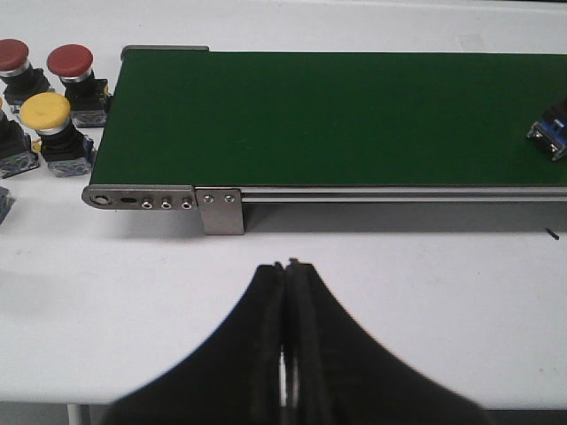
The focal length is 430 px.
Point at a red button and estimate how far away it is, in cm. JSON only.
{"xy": [69, 61], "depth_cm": 37.8}
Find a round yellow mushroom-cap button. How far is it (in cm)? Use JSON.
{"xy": [46, 111], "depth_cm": 34.6}
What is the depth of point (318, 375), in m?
0.069
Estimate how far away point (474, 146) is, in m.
0.346
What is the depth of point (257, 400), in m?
0.061
